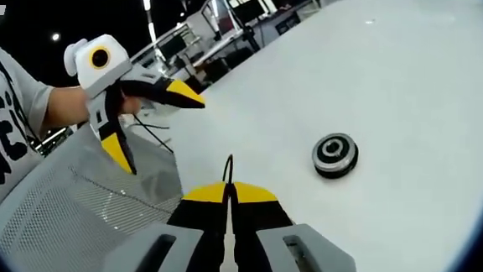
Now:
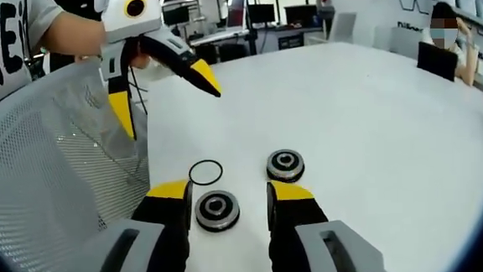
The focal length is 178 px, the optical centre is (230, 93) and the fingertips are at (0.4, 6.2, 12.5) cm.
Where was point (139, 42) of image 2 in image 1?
[121, 87]
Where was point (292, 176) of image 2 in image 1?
[347, 165]
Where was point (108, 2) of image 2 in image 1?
[76, 63]
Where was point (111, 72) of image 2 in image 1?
[99, 122]
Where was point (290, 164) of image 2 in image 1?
[340, 152]
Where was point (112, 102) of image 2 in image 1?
[106, 148]
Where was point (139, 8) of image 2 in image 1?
[104, 57]
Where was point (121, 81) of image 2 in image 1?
[110, 127]
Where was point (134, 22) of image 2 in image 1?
[105, 71]
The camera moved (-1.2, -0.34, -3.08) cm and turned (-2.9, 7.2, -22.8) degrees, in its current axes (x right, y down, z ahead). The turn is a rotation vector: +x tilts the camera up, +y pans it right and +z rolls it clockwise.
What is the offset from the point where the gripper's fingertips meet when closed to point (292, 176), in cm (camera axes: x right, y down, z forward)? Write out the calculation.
Same point in image 1: (347, 165)
Lens distortion: too large to triangulate
Estimated depth ~ 16.4 cm
Right of the camera ~ 6.5 cm
Down from the camera ~ 8.8 cm
From the fingertips = (right, down, depth) - fingertips = (6.5, 8.8, 16.4) - (0.4, 6.2, 12.5) = (6.1, 2.6, 3.9) cm
Between the fingers? no
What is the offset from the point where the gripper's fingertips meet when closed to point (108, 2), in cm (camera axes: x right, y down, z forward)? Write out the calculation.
Same point in image 1: (76, 63)
Lens distortion: too large to triangulate
Estimated depth ~ 15.2 cm
Right of the camera ~ -14.2 cm
Down from the camera ~ -10.6 cm
From the fingertips = (right, down, depth) - fingertips = (-14.2, -10.6, 15.2) - (0.4, 6.2, 12.5) = (-14.6, -16.8, 2.7) cm
Between the fingers? no
